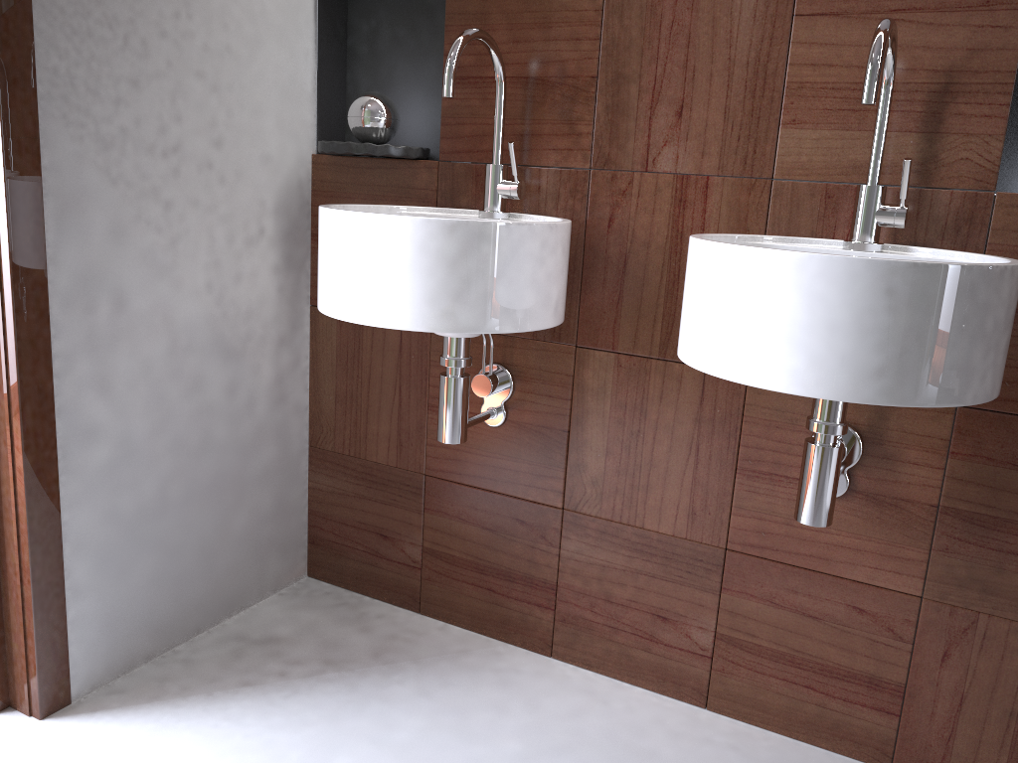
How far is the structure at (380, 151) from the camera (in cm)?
175.9
